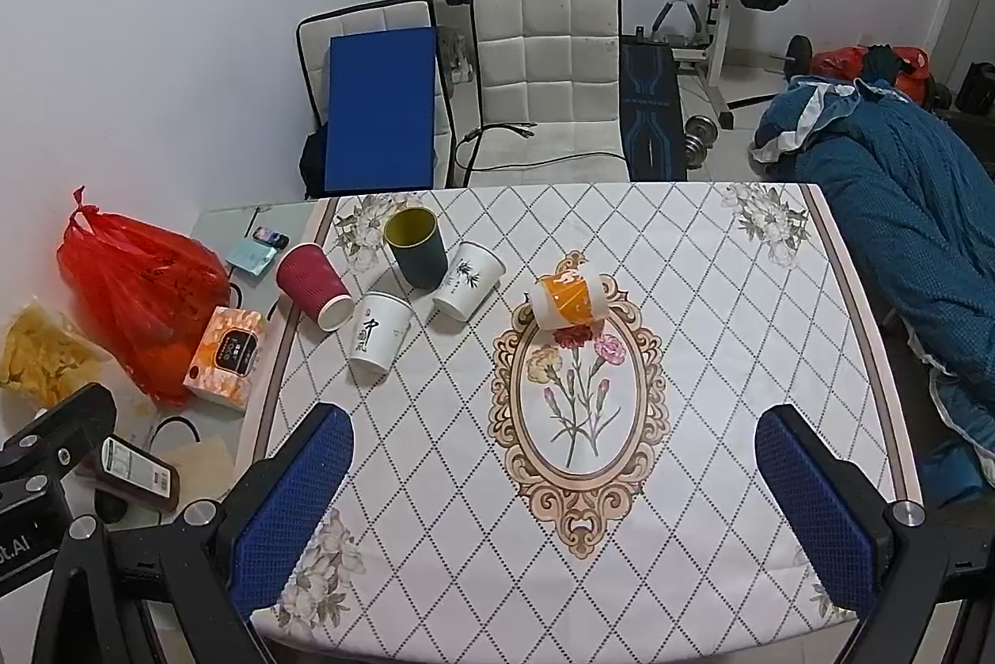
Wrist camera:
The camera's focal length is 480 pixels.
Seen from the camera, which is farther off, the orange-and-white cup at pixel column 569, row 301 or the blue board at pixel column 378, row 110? blue board
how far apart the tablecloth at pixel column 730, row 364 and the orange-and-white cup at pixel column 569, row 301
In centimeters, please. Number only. 23
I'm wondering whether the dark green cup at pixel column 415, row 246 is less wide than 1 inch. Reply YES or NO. NO.
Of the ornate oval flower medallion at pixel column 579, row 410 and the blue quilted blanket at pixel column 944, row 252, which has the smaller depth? ornate oval flower medallion
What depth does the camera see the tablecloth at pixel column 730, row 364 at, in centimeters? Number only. 59
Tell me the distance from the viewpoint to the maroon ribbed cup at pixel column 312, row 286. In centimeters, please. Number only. 60
